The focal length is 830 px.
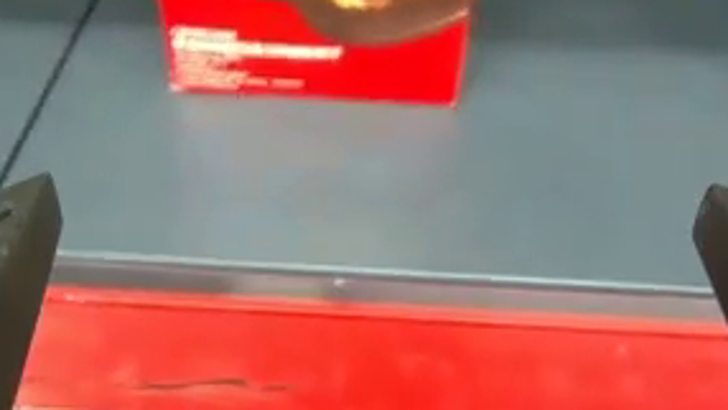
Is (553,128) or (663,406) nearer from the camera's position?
(663,406)

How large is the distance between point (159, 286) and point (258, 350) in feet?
0.106

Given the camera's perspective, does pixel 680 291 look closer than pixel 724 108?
Yes

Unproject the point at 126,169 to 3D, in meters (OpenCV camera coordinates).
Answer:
(-0.073, -0.011, 0.255)

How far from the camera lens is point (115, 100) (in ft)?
0.924

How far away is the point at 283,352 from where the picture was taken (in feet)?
0.736

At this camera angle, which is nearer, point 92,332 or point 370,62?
point 92,332

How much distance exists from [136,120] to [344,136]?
6.9cm

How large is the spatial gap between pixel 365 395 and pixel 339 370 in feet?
0.035

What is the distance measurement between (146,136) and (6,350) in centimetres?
17.5

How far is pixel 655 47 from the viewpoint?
12.44 inches

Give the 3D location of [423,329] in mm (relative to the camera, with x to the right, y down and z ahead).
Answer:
(16, 32, 219)

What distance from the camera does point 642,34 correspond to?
322mm

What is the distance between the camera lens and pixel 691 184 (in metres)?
0.257

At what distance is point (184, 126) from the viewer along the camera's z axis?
272mm

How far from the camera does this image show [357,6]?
264mm

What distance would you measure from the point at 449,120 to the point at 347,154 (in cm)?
3.8

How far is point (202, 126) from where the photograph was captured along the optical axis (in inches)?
10.73

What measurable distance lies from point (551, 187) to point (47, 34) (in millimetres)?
192

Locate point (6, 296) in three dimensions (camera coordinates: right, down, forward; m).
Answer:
(-0.043, 0.011, 0.100)

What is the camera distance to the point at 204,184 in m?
0.251
